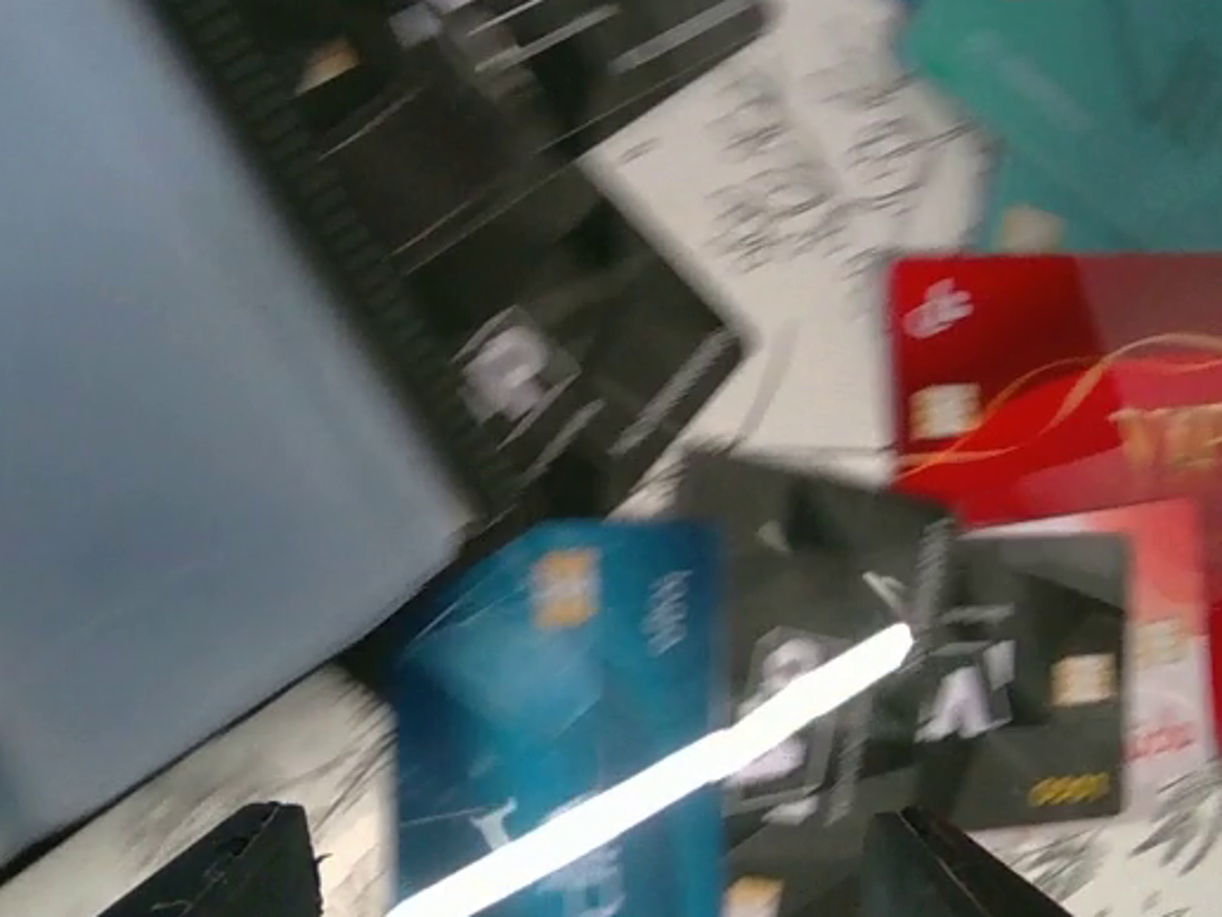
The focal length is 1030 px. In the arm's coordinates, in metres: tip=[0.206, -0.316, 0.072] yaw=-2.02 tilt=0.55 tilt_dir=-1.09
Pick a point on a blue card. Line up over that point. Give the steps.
Blue card: pixel (559, 660)
Going straight down, the gripper lands at: (452, 717)
Gap right in the picture: about 0.017 m
Gap up in the picture: about 0.007 m
Picture right, in the arm's axes = (cos(yaw), sin(yaw)) = (cos(-2.02), sin(-2.02)) = (-0.434, -0.901)
Picture up, in the arm's axes = (-sin(yaw), cos(yaw)) = (0.901, -0.434)
Move = gap right * picture right + gap up * picture up = 0.017 * (-0.434, -0.901) + 0.007 * (0.901, -0.434) = (-0.001, -0.018) m
Target = tip + move = (0.206, -0.316) + (-0.001, -0.018) = (0.205, -0.334) m
Distance to move = sqrt((-0.001)^2 + (-0.018)^2) = 0.018 m
Already lined up (within 0.02 m)? 0.018 < 0.02, so yes
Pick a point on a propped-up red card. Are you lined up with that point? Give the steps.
Propped-up red card: pixel (1081, 362)
Going straight down, the gripper lands at: (452, 717)
Gap right in the picture: about 0.119 m
Gap up in the picture: about 0.055 m
Picture right, in the arm's axes = (cos(yaw), sin(yaw)) = (cos(-2.02), sin(-2.02)) = (-0.434, -0.901)
Picture up, in the arm's axes = (-sin(yaw), cos(yaw)) = (0.901, -0.434)
Move = gap right * picture right + gap up * picture up = 0.119 * (-0.434, -0.901) + 0.055 * (0.901, -0.434) = (-0.002, -0.131) m
Target = tip + move = (0.206, -0.316) + (-0.002, -0.131) = (0.204, -0.447) m
Distance to move = sqrt((-0.002)^2 + (-0.131)^2) = 0.131 m
Lined up (within 0.02 m)? 0.131 >= 0.02, so no
